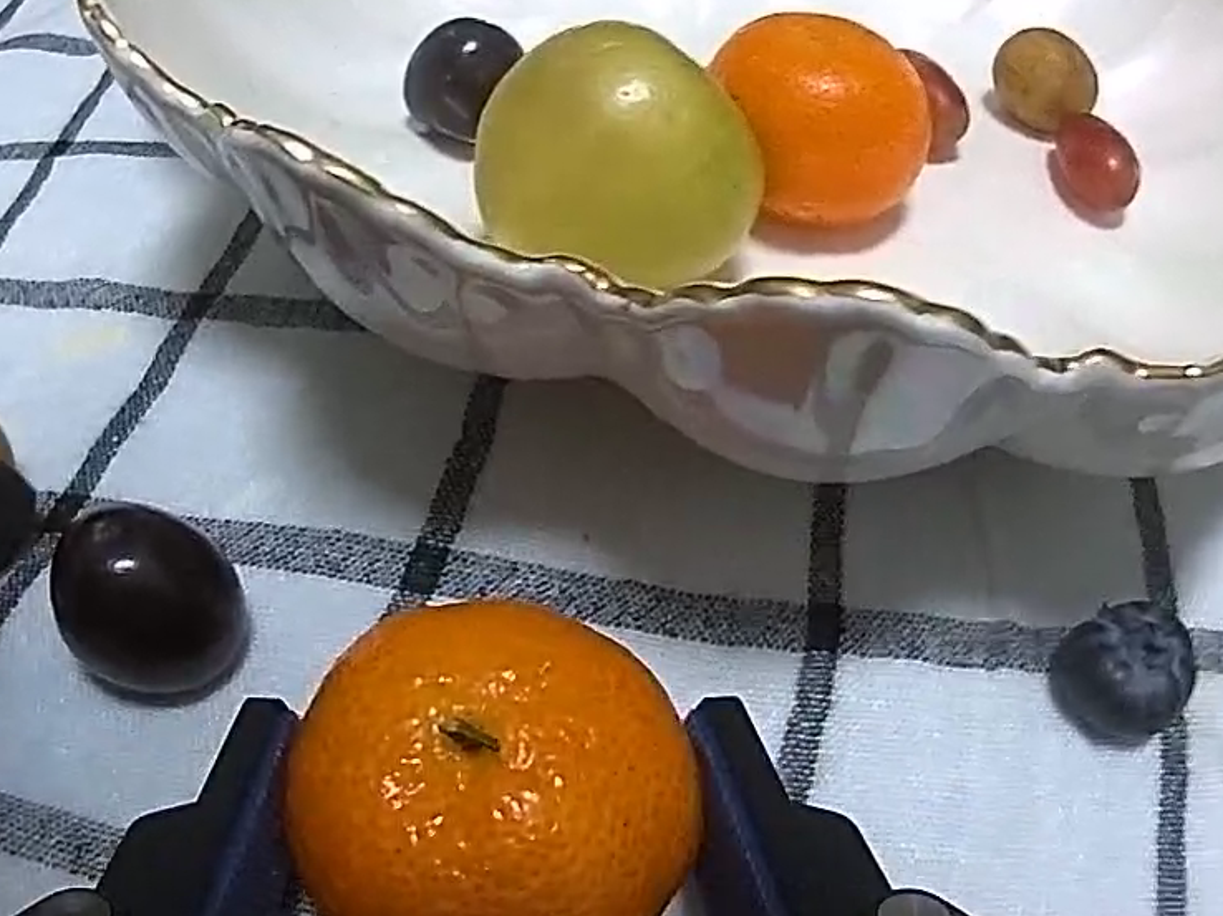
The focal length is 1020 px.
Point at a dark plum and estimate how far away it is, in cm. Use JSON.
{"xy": [146, 600], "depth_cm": 13.0}
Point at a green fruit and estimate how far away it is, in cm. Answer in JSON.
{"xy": [618, 153], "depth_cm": 14.6}
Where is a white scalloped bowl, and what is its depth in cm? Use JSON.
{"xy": [809, 385], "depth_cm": 9.9}
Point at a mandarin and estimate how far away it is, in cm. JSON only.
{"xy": [494, 799], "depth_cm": 9.4}
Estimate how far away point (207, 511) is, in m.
0.162
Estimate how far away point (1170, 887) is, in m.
0.110
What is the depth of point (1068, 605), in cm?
14.1
